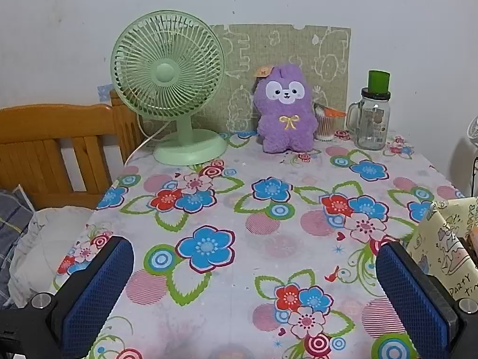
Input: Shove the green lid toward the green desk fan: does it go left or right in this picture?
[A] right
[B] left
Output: B
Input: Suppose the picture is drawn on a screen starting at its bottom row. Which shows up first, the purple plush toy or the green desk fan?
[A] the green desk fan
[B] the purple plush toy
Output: B
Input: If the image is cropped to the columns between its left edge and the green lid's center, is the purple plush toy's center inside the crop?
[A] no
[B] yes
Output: B
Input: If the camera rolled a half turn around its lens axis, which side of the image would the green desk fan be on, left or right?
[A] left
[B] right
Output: B
